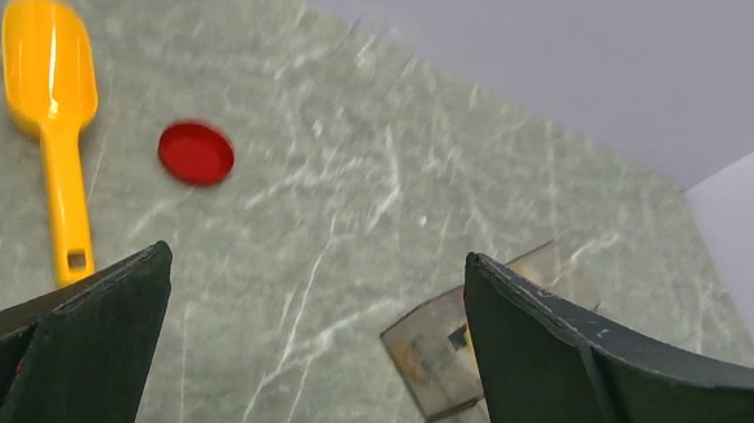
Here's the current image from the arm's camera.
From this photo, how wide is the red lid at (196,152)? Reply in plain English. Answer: The real-world width of the red lid at (196,152) is close to 6.3 cm.
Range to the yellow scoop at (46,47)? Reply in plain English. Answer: The image puts the yellow scoop at (46,47) at a depth of 36.6 cm.
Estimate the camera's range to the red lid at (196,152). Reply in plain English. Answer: The image puts the red lid at (196,152) at a depth of 44.6 cm.
